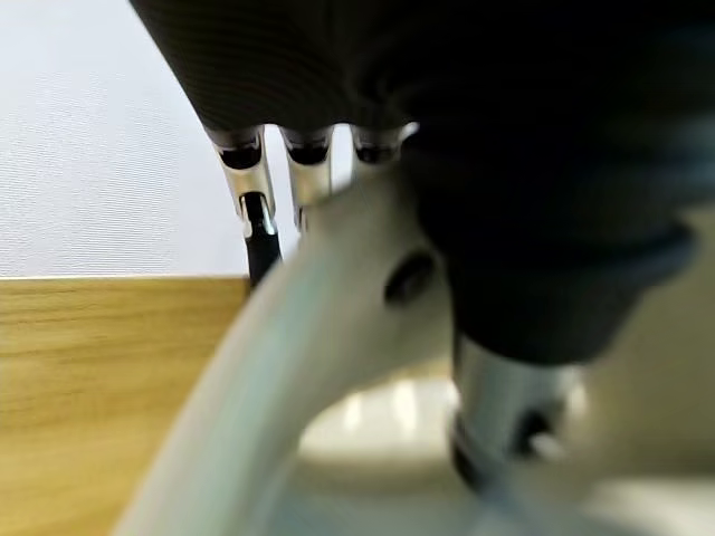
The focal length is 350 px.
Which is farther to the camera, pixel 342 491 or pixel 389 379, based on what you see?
pixel 389 379

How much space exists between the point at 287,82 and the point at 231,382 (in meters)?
0.055

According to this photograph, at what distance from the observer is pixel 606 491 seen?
6.8cm

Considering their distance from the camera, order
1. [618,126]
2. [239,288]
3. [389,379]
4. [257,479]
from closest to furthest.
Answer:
1. [618,126]
2. [257,479]
3. [389,379]
4. [239,288]

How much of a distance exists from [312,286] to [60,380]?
0.078m

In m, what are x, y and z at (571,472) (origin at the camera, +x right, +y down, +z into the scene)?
(0.041, 0.037, 0.070)

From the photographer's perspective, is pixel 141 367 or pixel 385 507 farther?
pixel 141 367

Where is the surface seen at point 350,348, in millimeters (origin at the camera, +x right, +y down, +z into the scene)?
(-4, 13, 79)

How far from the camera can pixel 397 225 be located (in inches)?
2.67

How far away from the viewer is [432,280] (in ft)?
0.242

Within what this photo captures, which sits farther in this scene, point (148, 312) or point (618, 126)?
point (148, 312)

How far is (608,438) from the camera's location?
0.073 metres

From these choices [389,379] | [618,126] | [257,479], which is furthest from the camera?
[389,379]

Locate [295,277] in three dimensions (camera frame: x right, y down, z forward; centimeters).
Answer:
(-1.4, -0.2, 6.9)

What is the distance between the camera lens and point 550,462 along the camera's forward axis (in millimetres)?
70

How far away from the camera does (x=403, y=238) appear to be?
2.72 inches

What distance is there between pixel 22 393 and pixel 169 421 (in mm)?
35

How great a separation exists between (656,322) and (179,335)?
0.124 meters

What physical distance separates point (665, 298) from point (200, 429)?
0.091 metres

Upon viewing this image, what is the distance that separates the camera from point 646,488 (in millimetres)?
71

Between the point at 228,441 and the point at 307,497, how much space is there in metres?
0.018

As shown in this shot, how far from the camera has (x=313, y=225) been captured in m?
0.071

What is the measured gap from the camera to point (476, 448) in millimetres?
73
